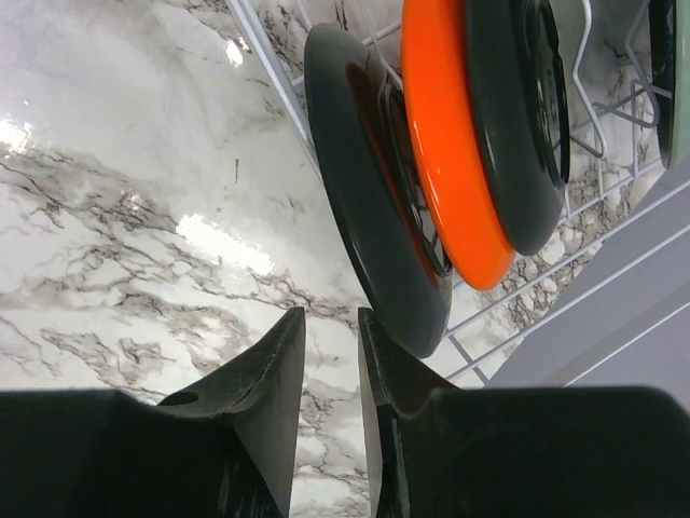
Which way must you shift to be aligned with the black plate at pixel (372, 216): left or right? right
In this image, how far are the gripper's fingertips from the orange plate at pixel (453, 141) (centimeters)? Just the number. 7.5
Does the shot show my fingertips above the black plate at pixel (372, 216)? no
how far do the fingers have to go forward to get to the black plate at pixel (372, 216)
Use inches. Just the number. 0.6
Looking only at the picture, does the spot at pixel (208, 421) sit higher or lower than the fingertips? lower
